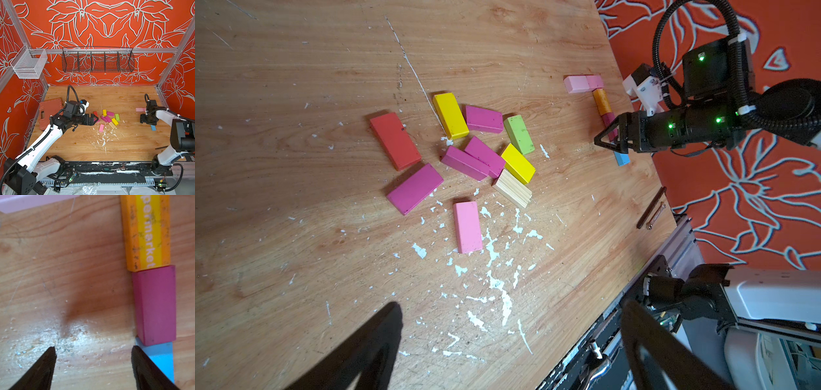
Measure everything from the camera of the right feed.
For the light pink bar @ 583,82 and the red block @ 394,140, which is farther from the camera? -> The light pink bar, it's more distant.
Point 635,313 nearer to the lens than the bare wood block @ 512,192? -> Yes.
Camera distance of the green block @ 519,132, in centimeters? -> Close to 35.3 centimeters.
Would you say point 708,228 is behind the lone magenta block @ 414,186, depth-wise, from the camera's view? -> Yes.
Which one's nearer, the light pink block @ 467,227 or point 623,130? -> The light pink block @ 467,227, by the look of it.
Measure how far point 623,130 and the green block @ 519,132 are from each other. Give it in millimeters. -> 202 millimeters or so.
